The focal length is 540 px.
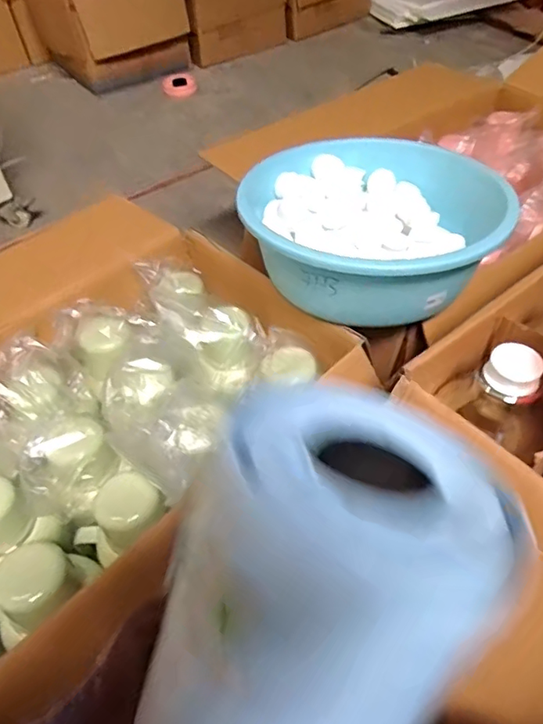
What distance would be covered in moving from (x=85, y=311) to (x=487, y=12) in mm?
2361

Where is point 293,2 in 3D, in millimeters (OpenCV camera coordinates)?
(90, -1497, 2261)

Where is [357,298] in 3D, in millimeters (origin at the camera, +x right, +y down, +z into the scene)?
(106, -79, 675)

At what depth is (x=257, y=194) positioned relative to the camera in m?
0.794

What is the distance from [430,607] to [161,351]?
0.658 metres

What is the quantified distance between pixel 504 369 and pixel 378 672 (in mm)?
298

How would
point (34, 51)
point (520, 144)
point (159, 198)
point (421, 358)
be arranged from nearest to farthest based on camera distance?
point (421, 358) < point (520, 144) < point (159, 198) < point (34, 51)

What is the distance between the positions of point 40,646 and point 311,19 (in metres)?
2.575

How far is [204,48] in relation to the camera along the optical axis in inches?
87.14

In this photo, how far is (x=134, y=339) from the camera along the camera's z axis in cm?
80.6

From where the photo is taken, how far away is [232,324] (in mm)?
801

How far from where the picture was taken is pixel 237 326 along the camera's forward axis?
2.644 feet

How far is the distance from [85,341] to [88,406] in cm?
9.7

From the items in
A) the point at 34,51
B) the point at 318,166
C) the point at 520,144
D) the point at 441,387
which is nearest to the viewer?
the point at 441,387

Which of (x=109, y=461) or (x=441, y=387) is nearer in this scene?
(x=441, y=387)

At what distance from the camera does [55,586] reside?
0.587 metres

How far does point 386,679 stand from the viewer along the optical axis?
214 mm

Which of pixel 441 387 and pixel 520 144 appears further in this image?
pixel 520 144

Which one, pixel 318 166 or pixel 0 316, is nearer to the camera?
pixel 318 166

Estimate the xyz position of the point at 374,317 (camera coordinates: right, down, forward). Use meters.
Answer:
(0.131, -0.057, 0.693)

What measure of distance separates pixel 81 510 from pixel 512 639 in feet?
1.765

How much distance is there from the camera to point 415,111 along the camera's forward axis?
3.756ft

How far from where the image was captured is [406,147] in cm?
83.5
